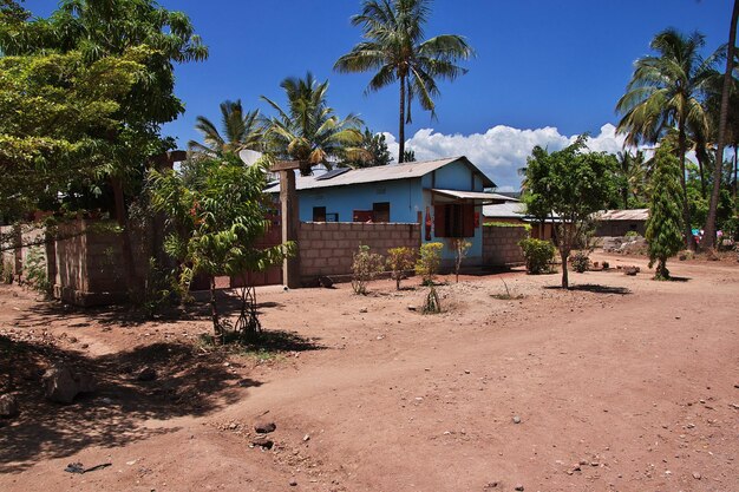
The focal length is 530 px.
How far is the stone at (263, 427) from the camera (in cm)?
474.6
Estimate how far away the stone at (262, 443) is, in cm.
449.6
